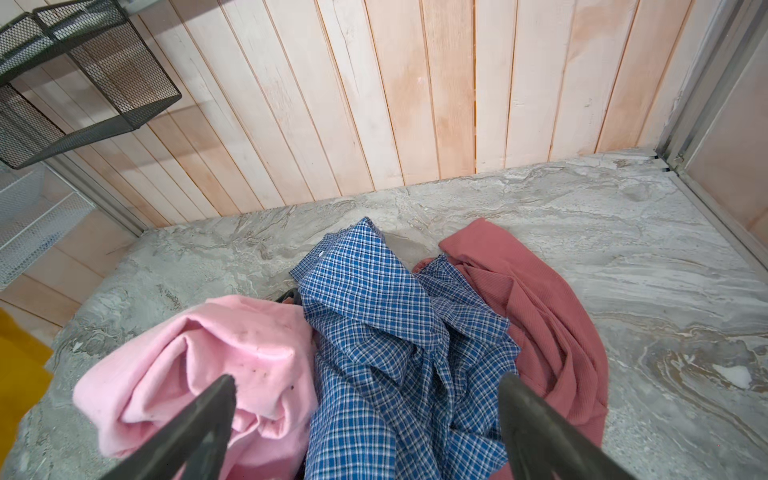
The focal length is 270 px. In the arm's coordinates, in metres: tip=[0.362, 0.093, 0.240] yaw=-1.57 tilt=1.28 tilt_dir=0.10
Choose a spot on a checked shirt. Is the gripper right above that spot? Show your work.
Checked shirt: pixel (386, 332)
Going straight down, the gripper lands at: (439, 473)
Error right in the image ≈ -0.016 m
Error up in the image ≈ 0.077 m
Image right, in the arm's axes = (cos(yaw), sin(yaw)) = (cos(-1.57), sin(-1.57)) = (0.001, -1.000)
Image up, in the arm's axes = (-sin(yaw), cos(yaw)) = (1.000, 0.001)
Move = error right * image right + error up * image up = -0.016 * (0.001, -1.000) + 0.077 * (1.000, 0.001) = (0.077, 0.016) m
Goal = tip + move = (0.362, 0.093) + (0.077, 0.016) = (0.439, 0.109) m
Distance to move = sqrt(0.077^2 + 0.016^2) = 0.079 m
Lined up (within 0.02 m)? 0.079 >= 0.02, so no
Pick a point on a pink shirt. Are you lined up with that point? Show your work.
Pink shirt: pixel (199, 357)
Going straight down, the gripper lands at: (439, 473)
Error right in the image ≈ -0.118 m
Error up in the image ≈ 0.039 m
Image right, in the arm's axes = (cos(yaw), sin(yaw)) = (cos(-1.57), sin(-1.57)) = (0.001, -1.000)
Image up, in the arm's axes = (-sin(yaw), cos(yaw)) = (1.000, 0.001)
Move = error right * image right + error up * image up = -0.118 * (0.001, -1.000) + 0.039 * (1.000, 0.001) = (0.039, 0.118) m
Goal = tip + move = (0.362, 0.093) + (0.039, 0.118) = (0.401, 0.211) m
Distance to move = sqrt(0.039^2 + 0.118^2) = 0.124 m
Lined up (within 0.02 m)? 0.124 >= 0.02, so no
